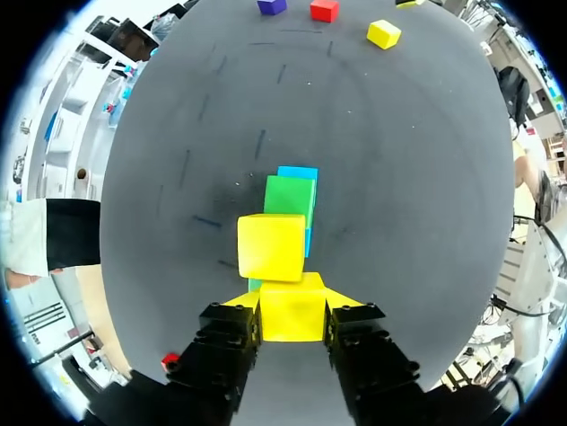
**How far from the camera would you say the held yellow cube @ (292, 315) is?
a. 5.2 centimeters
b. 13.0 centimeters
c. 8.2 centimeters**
c

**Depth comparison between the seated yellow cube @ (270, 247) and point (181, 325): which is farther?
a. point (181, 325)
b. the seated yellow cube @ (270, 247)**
a

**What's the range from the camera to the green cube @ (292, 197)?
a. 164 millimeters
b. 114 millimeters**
b

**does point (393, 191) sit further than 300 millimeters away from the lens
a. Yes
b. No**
b

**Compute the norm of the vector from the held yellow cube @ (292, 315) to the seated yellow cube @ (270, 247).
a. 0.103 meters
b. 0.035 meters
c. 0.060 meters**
b

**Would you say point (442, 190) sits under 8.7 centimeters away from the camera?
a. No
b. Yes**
a

